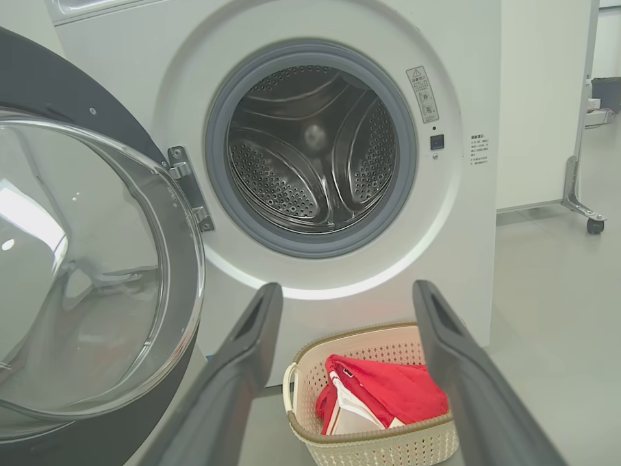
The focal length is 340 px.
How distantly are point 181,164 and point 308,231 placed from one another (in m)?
0.222

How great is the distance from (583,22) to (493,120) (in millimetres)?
834

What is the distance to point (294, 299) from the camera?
23.97 inches

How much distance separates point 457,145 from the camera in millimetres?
501

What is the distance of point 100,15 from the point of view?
447 mm

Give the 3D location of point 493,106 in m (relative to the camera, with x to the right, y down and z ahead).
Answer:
(0.265, -0.184, 0.472)

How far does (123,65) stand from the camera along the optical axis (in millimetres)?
472

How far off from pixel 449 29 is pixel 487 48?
59mm

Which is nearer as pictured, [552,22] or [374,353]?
[374,353]

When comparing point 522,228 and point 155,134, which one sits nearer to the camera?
point 155,134

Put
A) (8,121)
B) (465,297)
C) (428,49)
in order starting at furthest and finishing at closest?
1. (465,297)
2. (428,49)
3. (8,121)

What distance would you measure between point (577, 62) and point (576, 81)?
2.18 inches

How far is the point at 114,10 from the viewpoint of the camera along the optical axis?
44.3 centimetres

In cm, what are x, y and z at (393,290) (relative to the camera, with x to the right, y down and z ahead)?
(15.4, 10.9, 60.6)

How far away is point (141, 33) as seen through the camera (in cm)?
45.5

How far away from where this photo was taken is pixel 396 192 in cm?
53.8

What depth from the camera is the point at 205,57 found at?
47.6 centimetres

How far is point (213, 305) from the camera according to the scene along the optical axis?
611 millimetres

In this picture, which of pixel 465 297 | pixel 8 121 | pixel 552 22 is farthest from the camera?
pixel 552 22

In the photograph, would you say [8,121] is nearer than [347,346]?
Yes

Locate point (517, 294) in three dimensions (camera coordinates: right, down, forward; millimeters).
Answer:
(585, 173, 884)

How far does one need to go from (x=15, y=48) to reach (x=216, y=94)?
9.06 inches

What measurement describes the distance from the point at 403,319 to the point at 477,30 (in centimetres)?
47.9
